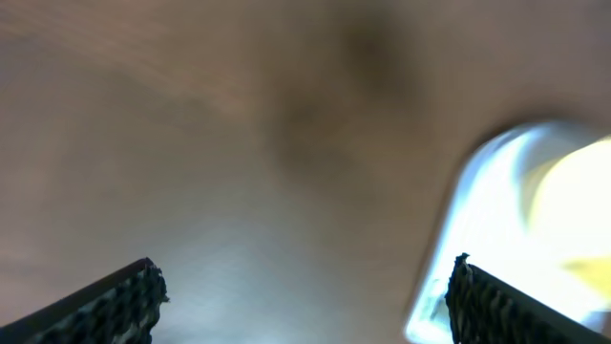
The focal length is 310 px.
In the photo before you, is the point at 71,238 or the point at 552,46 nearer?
the point at 71,238

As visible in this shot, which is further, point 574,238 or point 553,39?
point 553,39

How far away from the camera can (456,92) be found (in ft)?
0.972

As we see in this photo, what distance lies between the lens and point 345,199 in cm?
28.3

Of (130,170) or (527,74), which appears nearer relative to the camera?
(130,170)

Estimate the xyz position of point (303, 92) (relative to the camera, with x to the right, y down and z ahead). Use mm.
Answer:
(-5, -74, 287)

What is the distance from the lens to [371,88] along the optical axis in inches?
11.47

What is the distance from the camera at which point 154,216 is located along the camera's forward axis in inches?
10.71

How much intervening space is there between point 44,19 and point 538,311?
1.290 ft

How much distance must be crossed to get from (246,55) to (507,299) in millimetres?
274

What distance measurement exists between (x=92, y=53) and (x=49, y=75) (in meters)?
0.042

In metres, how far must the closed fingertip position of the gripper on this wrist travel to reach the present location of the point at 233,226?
0.193

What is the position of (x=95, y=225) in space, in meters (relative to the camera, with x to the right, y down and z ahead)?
(-0.186, 0.046, 0.269)

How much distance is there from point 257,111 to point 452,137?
0.184m

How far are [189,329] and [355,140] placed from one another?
222 mm

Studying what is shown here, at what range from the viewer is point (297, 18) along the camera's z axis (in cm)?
29.1

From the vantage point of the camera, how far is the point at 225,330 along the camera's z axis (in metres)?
0.270

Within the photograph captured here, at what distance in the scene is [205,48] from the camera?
0.931 ft

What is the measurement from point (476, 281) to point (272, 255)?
0.211m

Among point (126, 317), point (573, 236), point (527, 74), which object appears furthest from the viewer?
point (527, 74)

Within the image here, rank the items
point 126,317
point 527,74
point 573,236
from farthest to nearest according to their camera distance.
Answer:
point 527,74, point 573,236, point 126,317

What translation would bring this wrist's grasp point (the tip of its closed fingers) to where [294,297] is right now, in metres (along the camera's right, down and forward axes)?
(-0.011, 0.078, 0.180)

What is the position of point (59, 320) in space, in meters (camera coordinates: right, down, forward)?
(-0.049, 0.029, 0.060)

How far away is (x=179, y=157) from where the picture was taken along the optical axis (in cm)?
27.6

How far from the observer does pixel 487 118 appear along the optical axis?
297 mm

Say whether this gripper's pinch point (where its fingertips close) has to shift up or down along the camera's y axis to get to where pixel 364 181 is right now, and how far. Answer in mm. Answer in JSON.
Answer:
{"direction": "up", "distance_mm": 26}

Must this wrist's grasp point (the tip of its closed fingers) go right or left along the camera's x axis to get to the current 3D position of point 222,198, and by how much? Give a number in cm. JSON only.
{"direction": "left", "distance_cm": 7.5}
